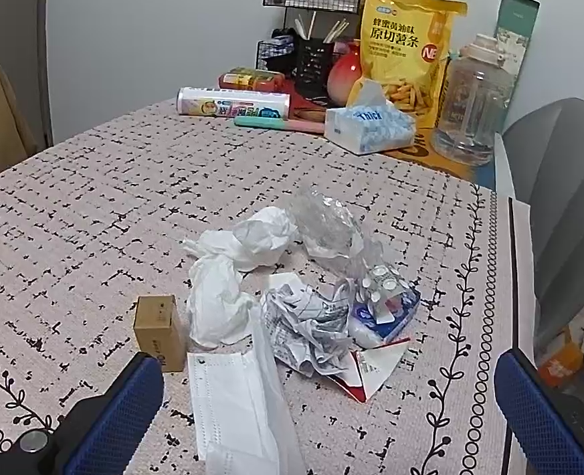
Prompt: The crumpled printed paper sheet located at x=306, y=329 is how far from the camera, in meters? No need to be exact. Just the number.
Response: 0.26

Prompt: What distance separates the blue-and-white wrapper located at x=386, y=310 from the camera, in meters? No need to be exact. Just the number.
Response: 0.32

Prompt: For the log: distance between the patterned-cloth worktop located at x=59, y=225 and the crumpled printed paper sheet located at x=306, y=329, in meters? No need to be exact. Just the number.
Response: 0.31

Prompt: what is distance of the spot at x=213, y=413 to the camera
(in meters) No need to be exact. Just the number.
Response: 0.24

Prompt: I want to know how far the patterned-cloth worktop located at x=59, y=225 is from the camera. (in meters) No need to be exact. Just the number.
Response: 0.40

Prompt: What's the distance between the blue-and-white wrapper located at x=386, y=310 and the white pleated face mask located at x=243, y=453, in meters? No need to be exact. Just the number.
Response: 0.17

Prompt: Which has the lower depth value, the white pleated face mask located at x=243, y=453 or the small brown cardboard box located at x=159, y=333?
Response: white pleated face mask

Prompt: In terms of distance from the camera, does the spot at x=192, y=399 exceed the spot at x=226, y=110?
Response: nope

